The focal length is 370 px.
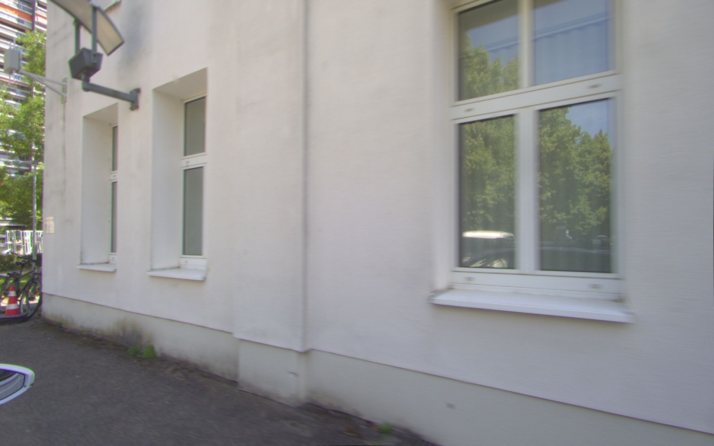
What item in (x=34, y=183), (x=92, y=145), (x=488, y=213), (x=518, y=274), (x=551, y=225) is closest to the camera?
(x=518, y=274)

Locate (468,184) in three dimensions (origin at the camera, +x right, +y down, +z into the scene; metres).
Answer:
(1.01, -0.39, 3.33)

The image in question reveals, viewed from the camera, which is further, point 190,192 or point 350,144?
point 190,192

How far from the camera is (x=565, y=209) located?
273 centimetres

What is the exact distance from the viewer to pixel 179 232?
4.94 metres

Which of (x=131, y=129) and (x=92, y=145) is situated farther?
(x=92, y=145)

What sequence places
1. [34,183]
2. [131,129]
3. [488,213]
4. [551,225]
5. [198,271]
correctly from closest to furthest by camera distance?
1. [551,225]
2. [488,213]
3. [198,271]
4. [131,129]
5. [34,183]

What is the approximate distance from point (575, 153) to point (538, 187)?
0.63m

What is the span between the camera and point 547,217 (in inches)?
110

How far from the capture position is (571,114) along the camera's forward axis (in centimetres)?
291

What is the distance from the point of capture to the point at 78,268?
5.74 metres

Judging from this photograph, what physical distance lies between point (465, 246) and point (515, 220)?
1.55 ft

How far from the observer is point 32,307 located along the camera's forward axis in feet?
24.1

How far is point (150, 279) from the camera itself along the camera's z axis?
4.61 meters

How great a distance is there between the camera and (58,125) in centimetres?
630

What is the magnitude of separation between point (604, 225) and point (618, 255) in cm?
24

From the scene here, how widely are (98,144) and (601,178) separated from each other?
22.7 ft

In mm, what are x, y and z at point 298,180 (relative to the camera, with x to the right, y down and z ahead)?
(-514, -419, 3196)

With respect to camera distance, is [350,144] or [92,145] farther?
[92,145]

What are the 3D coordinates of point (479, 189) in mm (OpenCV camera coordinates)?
(1110, -351, 3330)

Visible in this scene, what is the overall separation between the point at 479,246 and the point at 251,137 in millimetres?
2360

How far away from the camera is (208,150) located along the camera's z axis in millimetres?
4670

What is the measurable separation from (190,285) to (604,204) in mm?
4113
